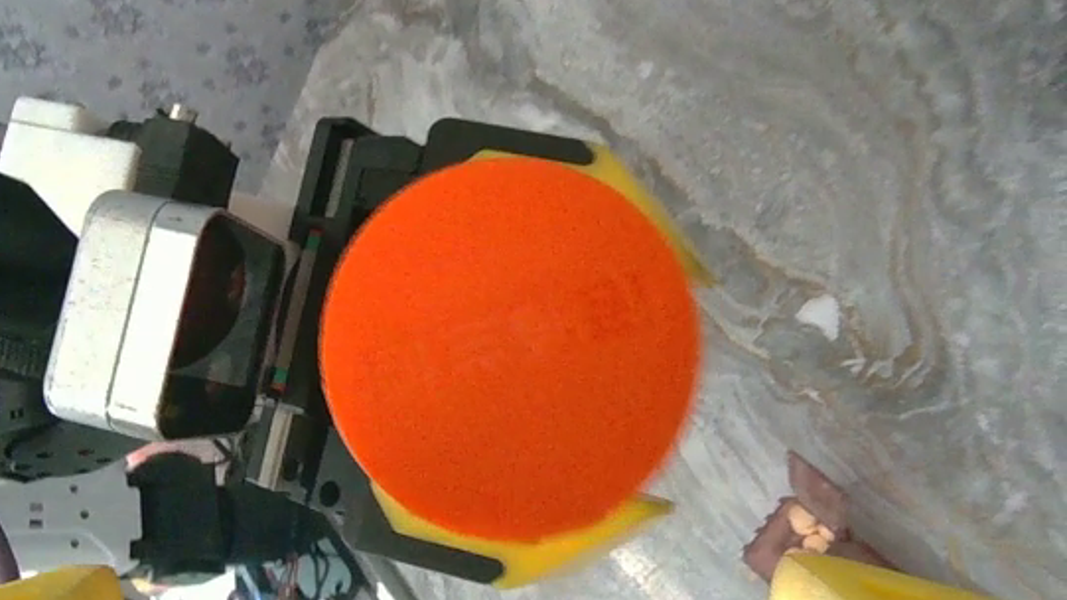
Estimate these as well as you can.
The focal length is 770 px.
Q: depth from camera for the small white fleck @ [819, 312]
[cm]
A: 36.0
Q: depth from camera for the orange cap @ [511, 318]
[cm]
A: 9.7
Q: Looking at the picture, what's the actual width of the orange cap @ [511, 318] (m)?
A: 0.048
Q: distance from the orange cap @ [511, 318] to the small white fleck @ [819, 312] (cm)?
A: 31.2
